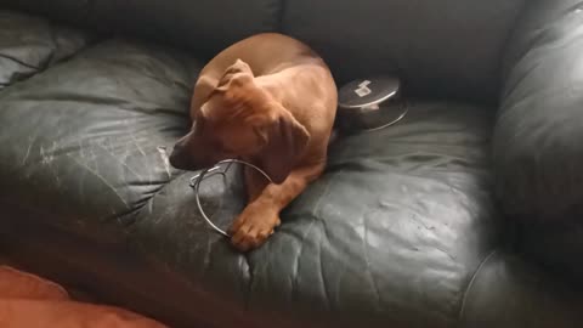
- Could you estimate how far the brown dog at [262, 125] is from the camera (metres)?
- Around 1.947 metres.
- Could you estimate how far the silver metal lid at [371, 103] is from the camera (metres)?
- Around 2.225 metres.
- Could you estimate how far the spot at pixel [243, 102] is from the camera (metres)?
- Around 1.960 metres.
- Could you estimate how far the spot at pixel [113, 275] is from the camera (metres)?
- Around 2.170 metres.
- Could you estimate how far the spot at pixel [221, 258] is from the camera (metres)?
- Around 1.919 metres.
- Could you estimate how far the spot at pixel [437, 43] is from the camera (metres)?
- Around 2.275 metres.
